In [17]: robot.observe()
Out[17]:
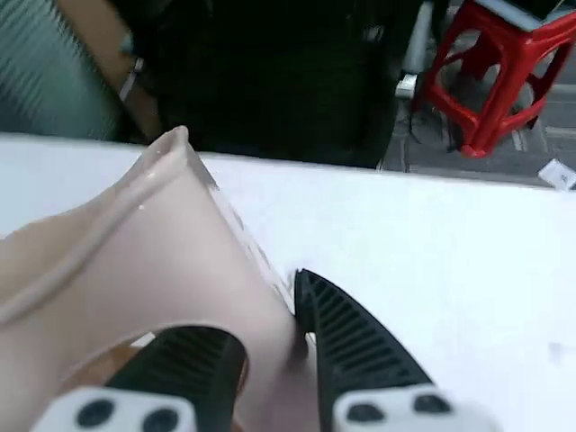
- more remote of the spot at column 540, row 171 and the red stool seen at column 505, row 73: the spot at column 540, row 171
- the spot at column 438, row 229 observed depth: 0.380 m
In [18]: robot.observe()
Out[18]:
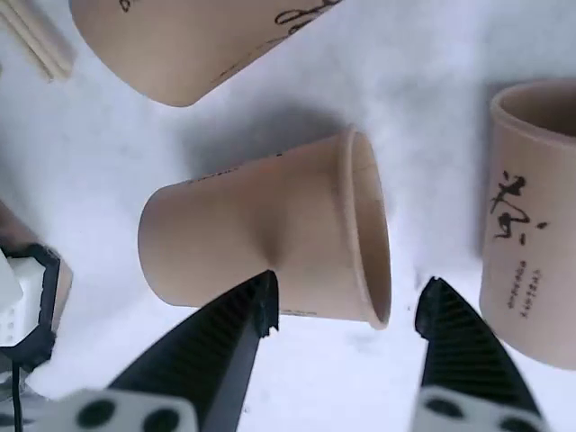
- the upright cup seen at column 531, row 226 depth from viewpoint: 0.133 m
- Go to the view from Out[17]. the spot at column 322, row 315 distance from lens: 0.115 m
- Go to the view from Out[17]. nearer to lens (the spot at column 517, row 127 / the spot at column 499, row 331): the spot at column 499, row 331
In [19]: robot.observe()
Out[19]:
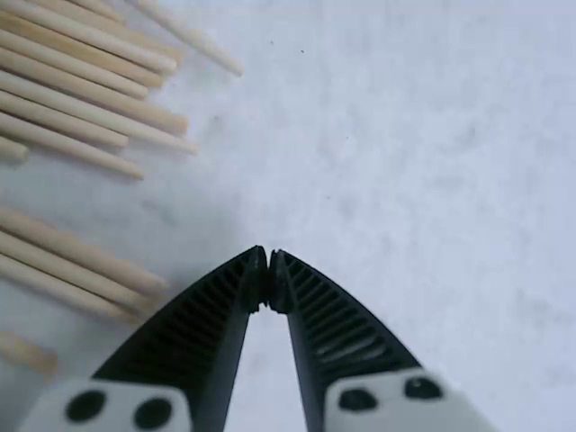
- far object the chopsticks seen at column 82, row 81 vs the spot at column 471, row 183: the spot at column 471, row 183
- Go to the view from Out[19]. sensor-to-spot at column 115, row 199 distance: 0.150 m
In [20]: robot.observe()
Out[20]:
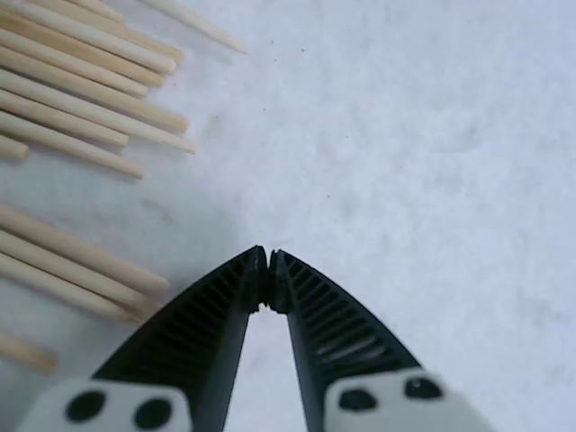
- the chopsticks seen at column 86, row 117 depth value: 0.147 m
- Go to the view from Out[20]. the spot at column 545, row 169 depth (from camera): 0.209 m
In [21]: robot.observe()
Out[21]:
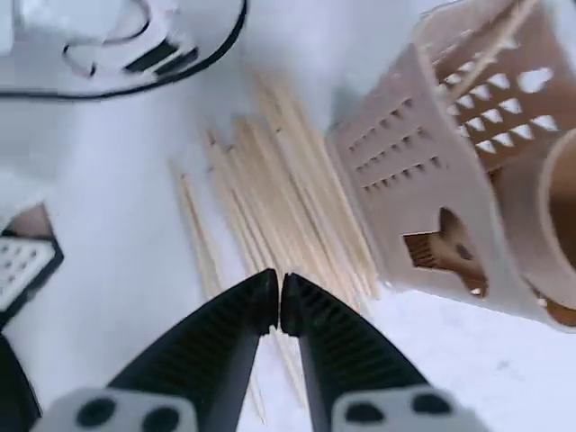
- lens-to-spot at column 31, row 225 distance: 0.277 m
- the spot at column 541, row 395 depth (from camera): 0.342 m
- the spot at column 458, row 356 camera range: 0.329 m
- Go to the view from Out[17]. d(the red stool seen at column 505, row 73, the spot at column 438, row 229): 1.002 m
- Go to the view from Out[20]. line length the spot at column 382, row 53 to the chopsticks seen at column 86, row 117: 0.131 m
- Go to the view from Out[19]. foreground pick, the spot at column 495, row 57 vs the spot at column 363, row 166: the spot at column 363, row 166
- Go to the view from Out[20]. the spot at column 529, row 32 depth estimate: 0.219 m
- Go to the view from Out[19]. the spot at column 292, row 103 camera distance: 0.175 m
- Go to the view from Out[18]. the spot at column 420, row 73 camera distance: 0.165 m
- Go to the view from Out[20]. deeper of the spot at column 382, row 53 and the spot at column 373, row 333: the spot at column 382, row 53
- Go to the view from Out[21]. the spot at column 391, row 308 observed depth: 0.321 m
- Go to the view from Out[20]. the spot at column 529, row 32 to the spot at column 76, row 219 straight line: 0.239 m
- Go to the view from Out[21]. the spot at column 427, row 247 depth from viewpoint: 0.264 m
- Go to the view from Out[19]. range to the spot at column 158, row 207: 0.154 m
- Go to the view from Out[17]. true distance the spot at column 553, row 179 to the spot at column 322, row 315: 1.542 m
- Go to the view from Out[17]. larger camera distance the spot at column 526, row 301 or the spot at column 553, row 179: the spot at column 553, row 179
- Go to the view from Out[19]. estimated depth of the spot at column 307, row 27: 0.181 m
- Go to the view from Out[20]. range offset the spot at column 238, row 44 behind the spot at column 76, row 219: 0.025 m
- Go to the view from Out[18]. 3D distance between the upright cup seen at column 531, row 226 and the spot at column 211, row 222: 0.109 m
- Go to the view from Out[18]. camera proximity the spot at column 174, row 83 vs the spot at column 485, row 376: the spot at column 485, row 376
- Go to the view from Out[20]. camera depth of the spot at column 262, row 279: 0.131 m
